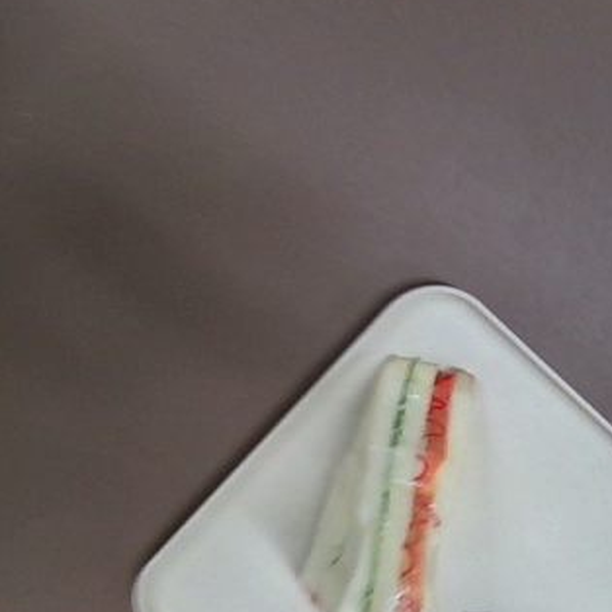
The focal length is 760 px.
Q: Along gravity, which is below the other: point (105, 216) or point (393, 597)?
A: point (105, 216)
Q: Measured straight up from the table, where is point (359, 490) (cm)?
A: 1.6
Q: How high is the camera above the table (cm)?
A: 39.3
